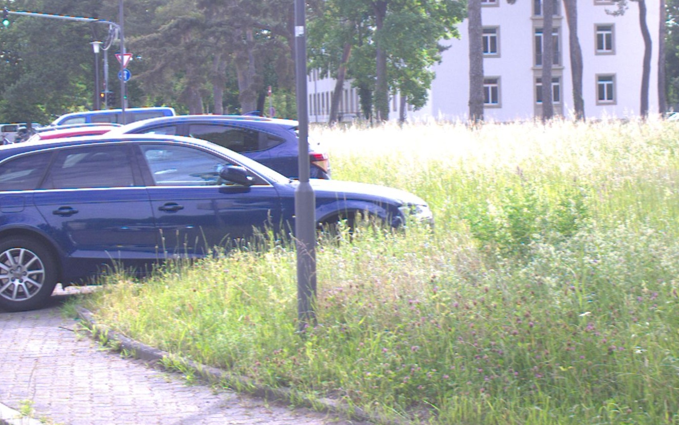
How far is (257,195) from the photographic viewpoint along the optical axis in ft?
48.7

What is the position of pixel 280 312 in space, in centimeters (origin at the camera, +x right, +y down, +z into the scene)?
(-35, 60, 1064)

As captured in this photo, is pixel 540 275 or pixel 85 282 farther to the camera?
pixel 85 282

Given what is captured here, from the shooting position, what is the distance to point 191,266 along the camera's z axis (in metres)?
13.0

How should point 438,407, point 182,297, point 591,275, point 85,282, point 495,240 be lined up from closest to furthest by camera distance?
point 438,407 → point 591,275 → point 495,240 → point 182,297 → point 85,282

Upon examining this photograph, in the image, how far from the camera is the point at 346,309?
9.99 m

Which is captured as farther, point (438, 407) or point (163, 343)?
point (163, 343)

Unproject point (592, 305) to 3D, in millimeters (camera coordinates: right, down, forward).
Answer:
(1228, 448, 8596)

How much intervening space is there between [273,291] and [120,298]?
2.31 meters

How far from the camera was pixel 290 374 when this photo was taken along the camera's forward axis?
9.28m

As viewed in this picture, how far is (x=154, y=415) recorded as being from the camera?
9106 mm

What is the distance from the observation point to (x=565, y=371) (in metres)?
7.97

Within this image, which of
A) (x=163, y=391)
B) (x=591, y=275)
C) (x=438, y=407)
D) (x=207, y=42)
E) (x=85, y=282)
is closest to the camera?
(x=438, y=407)

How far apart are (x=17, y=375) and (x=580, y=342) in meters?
3.73

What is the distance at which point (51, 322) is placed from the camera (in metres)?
13.6

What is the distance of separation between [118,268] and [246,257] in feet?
7.49

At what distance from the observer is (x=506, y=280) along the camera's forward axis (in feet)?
29.5

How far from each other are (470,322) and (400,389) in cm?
68

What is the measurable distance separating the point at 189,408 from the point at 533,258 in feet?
7.67

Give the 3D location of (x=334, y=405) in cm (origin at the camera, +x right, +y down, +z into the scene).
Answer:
(-3, 94, 872)

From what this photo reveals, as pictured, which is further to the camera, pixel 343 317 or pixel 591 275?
pixel 343 317

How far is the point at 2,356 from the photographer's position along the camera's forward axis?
11473 millimetres

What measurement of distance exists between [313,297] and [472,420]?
276cm
